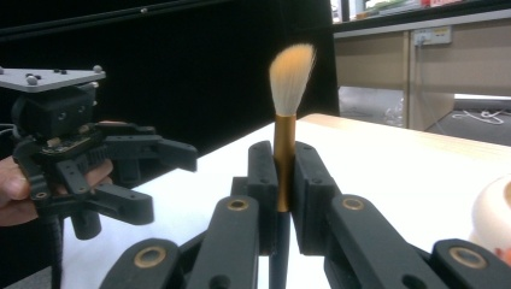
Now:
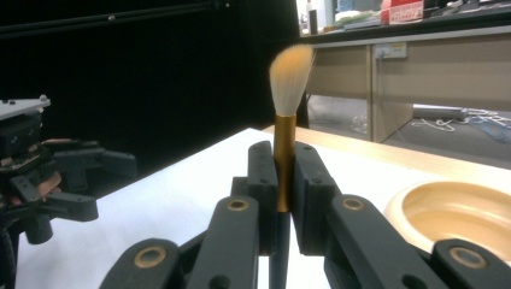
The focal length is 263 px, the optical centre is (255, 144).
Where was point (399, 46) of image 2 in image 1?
[442, 31]
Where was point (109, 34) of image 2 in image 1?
[141, 26]
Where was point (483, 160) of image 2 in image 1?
out of view
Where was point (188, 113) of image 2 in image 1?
[217, 105]
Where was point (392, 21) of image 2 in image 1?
[434, 3]
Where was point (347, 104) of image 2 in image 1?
[380, 95]
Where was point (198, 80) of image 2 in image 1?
[227, 71]
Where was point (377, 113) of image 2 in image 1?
[415, 105]
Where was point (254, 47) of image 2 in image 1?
[284, 37]
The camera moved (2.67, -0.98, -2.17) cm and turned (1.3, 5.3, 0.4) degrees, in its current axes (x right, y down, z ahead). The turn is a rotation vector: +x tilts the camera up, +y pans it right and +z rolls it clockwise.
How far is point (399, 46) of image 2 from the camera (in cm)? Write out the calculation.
In image 1: (442, 31)
Lens distortion: small
Corrected for the turn = (442, 31) rotated by (-1.3, -5.3, -0.4) degrees = (405, 43)
Parallax in x = 405 - 399 = 6 px, too small to triangulate
Depth by eye ≈ 141.2 cm
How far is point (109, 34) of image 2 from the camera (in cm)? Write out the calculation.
In image 1: (141, 26)
Lens distortion: small
Corrected for the turn = (141, 26) rotated by (-1.3, -5.3, -0.4) degrees = (111, 29)
Parallax in y = 29 - 34 = -5 px, too small to triangulate
Depth by eye ≈ 107.2 cm
